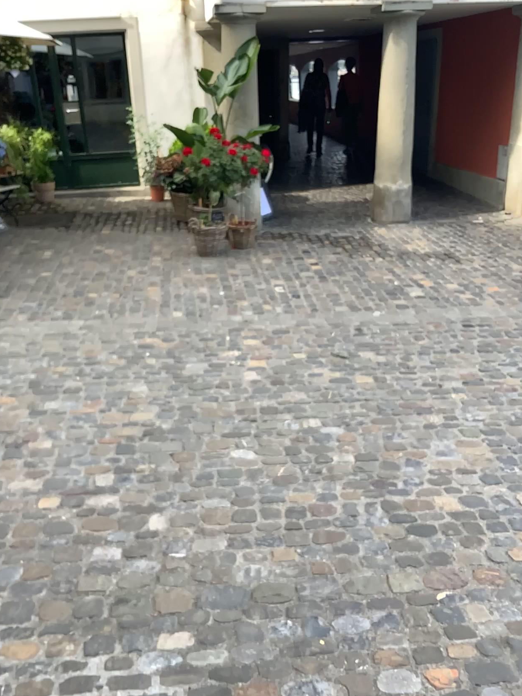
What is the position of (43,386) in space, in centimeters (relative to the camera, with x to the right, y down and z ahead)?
(-116, 21, 361)

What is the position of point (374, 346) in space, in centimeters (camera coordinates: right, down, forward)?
(71, -1, 425)

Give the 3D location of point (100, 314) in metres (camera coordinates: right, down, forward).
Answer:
(-1.14, -0.24, 4.78)

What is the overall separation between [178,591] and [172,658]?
0.89 feet

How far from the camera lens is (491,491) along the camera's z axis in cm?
271

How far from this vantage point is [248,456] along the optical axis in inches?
117

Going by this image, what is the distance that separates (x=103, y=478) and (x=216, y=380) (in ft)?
3.60

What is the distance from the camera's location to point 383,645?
6.38 feet

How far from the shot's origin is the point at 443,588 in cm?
218

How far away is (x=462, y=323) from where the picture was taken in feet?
15.3

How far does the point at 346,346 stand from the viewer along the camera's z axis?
424 cm

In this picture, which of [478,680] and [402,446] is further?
[402,446]

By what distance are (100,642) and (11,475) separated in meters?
1.06

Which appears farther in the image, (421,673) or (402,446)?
(402,446)

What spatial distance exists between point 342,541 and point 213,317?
2.56m

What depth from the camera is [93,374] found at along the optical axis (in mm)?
3779

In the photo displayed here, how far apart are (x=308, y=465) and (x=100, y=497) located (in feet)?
2.87

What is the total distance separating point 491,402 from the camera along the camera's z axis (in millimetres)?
3491

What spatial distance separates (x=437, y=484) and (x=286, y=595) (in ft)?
2.98

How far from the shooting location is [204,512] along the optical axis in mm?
2561
